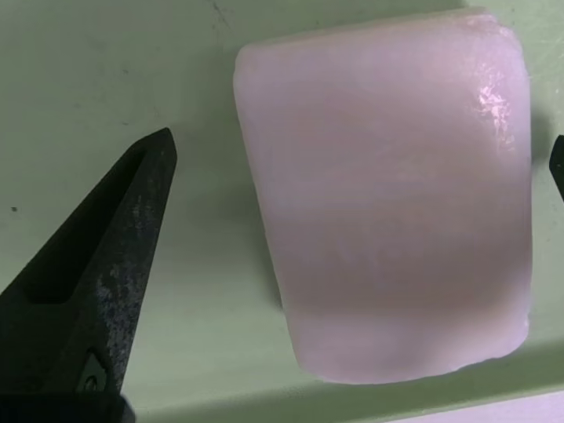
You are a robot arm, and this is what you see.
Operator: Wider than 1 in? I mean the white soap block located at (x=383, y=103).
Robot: Yes.
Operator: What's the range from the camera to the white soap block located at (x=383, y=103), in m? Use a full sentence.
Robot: From the viewpoint of this photo, the white soap block located at (x=383, y=103) is 0.100 m away.
